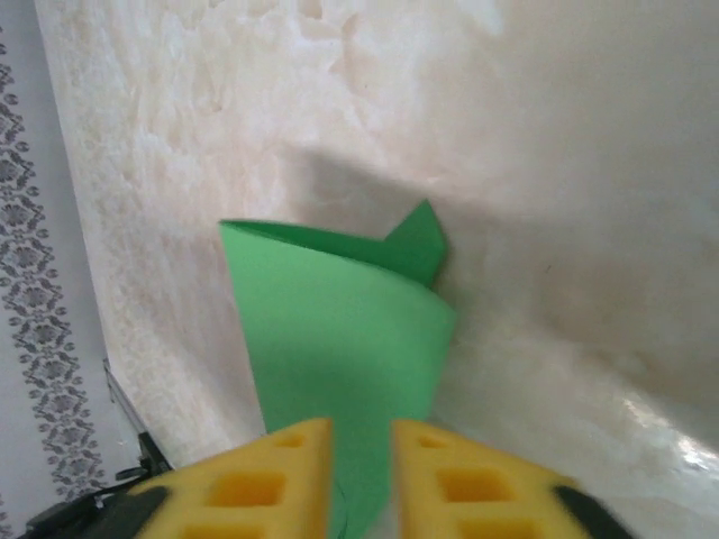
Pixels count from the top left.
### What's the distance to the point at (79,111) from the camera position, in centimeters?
45.9 centimetres

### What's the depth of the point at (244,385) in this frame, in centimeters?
26.6 centimetres

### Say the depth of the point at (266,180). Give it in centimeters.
19.4 centimetres

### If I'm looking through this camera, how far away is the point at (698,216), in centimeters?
7.9 centimetres

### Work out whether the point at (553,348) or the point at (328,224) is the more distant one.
the point at (328,224)

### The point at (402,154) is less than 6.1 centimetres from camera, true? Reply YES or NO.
NO

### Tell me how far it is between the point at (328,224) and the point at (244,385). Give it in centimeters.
14.4 centimetres

